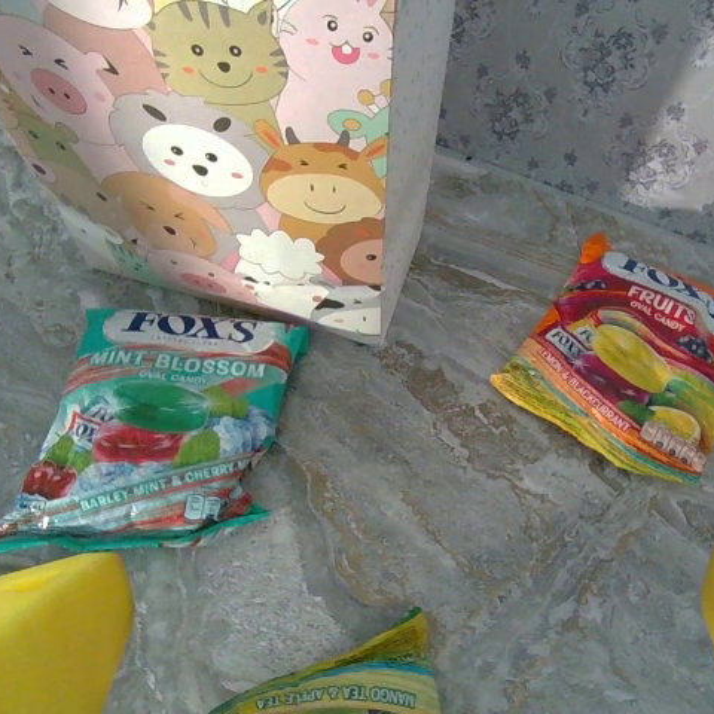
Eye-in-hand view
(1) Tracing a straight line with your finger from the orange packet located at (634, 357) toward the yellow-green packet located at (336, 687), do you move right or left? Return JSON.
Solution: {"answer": "left"}
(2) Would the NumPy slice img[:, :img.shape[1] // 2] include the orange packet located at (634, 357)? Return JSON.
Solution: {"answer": "no"}
